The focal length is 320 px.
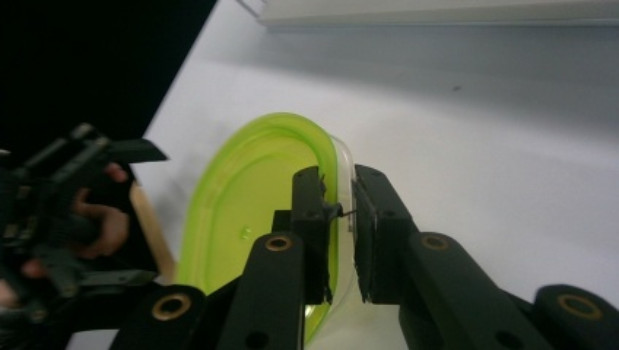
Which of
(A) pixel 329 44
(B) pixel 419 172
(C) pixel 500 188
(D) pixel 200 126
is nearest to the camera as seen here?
(C) pixel 500 188

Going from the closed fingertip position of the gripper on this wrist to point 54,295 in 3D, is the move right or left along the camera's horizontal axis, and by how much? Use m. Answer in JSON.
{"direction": "left", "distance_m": 0.178}

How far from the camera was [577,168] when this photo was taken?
0.382 feet

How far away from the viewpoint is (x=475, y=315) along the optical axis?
1.93 inches

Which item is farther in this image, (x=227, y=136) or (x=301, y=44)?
(x=227, y=136)

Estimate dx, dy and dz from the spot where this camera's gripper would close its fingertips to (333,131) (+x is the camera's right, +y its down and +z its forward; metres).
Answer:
(0.007, -0.035, 0.096)

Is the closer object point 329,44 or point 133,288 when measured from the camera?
point 133,288

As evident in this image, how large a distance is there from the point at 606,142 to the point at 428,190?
0.216ft

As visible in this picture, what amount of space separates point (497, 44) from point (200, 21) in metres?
0.507

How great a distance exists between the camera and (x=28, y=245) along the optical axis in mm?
218

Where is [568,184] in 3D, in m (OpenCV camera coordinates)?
(0.096, 0.004, 0.117)

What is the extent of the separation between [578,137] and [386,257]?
0.100 metres

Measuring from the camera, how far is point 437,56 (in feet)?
0.571

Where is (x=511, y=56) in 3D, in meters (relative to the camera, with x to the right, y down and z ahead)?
(0.094, -0.055, 0.146)

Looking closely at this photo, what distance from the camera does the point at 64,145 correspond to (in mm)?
246

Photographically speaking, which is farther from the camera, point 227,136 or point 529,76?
point 227,136

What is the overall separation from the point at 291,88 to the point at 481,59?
14.3 cm

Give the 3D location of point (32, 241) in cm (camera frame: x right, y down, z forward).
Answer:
(-19.3, 4.7, 22.0)

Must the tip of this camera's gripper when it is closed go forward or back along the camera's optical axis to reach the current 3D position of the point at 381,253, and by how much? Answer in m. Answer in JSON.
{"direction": "back", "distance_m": 0.036}

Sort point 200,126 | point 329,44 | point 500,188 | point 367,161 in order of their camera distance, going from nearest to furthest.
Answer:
point 500,188, point 367,161, point 329,44, point 200,126

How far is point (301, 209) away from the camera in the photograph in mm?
82

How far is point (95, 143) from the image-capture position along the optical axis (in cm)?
24.6

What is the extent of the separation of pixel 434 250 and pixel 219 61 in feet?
1.215

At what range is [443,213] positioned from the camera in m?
0.144

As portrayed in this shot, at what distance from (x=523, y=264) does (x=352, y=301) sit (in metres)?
0.077

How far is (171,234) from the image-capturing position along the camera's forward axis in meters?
0.310

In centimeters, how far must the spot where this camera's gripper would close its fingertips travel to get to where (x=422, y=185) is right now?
6.3
